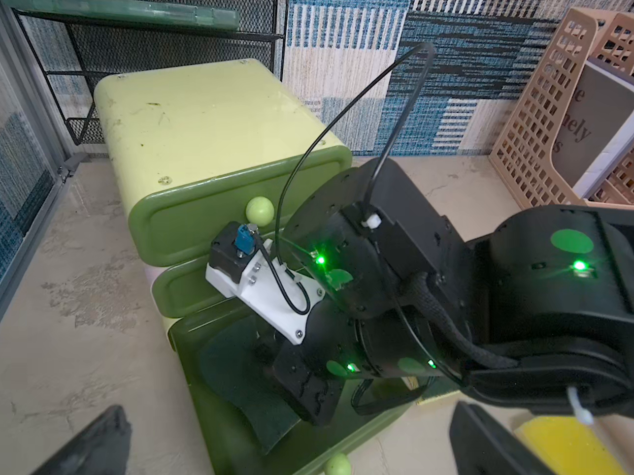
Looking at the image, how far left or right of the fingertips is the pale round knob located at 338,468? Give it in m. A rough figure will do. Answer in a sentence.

The lateral shift required before the jaws line up with the pale round knob located at 338,468 is 0.04 metres to the right.

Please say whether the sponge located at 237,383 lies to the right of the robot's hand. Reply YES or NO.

NO

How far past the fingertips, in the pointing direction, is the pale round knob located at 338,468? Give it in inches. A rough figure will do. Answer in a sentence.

Along the tool axis, the pale round knob located at 338,468 sits beyond the tool tip by 5 inches.

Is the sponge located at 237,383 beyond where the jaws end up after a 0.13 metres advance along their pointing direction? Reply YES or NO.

YES

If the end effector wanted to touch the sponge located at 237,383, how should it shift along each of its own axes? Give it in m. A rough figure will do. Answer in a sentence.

Move the gripper 0.06 metres to the left, 0.20 metres down and 0.18 metres forward.

